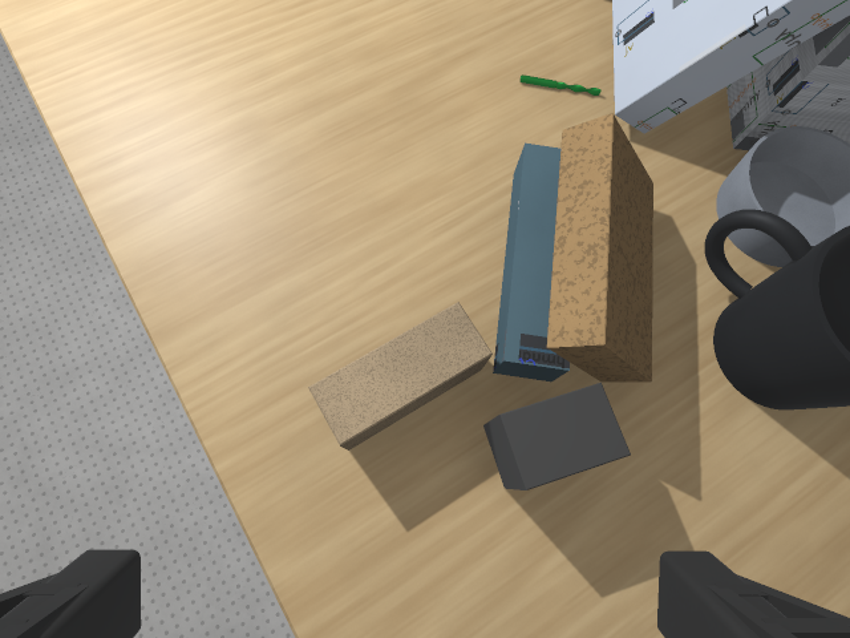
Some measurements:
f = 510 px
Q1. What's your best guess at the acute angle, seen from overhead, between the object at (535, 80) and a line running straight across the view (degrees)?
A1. 10 degrees.

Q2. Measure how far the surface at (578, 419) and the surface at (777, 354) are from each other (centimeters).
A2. 11.1 cm.

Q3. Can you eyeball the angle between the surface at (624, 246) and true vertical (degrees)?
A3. 41 degrees.

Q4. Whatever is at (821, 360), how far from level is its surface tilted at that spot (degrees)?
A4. 87 degrees.

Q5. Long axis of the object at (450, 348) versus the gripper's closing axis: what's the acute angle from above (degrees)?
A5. 32 degrees.

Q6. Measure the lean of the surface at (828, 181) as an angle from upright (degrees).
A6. 7 degrees.

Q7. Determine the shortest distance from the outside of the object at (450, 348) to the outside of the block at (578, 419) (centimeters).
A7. 2.7 cm.

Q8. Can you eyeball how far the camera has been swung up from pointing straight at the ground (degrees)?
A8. 18 degrees.

